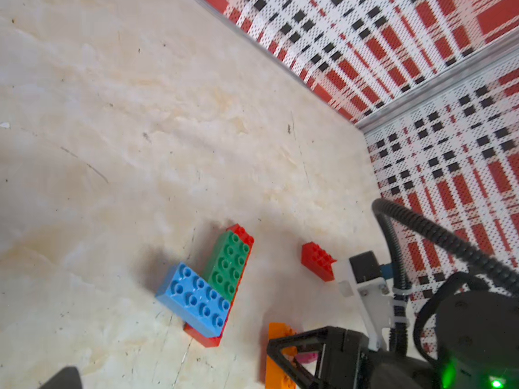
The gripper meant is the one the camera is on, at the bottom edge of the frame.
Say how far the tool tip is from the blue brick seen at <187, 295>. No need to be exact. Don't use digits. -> one hundred sixty millimetres
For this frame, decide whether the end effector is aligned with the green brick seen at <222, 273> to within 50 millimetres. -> no
